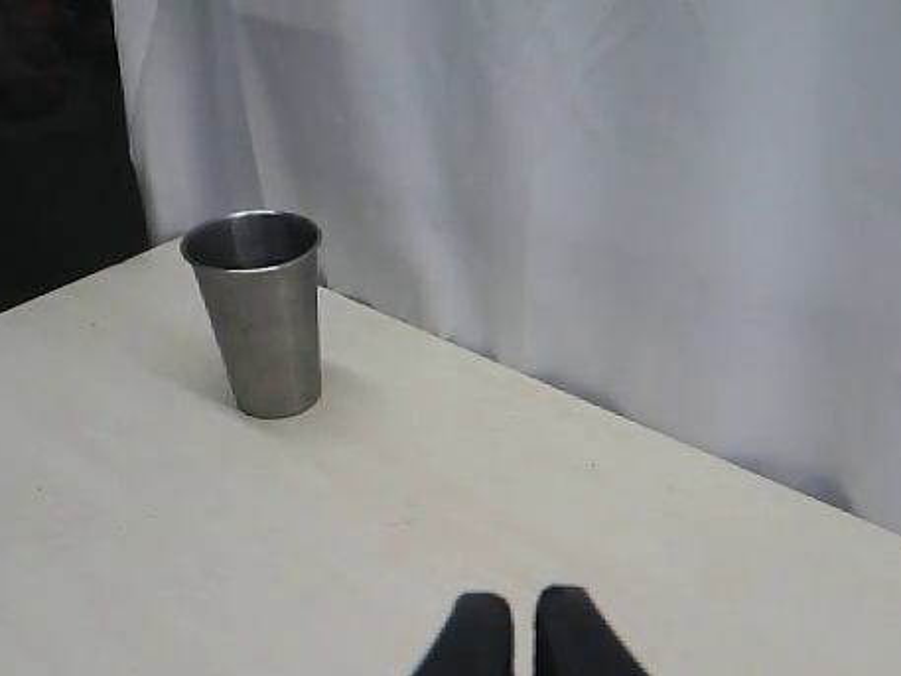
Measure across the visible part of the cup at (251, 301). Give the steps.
Physical size ≈ 14.2 cm
Edges: (251, 211), (251, 416)
Size in pixels = 416 - 211 = 205 px
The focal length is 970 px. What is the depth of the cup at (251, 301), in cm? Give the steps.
Depth = focal length · physical size / size in pixels = 970 · 14.2 / 205 = 67.2 cm
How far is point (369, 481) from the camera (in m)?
0.630
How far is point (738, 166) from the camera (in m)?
0.554
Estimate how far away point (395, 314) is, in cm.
79.9
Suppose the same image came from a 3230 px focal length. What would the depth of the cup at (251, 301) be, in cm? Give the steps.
Depth = focal length · physical size / size in pixels = 3230 · 14.2 / 205 = 223.7 cm
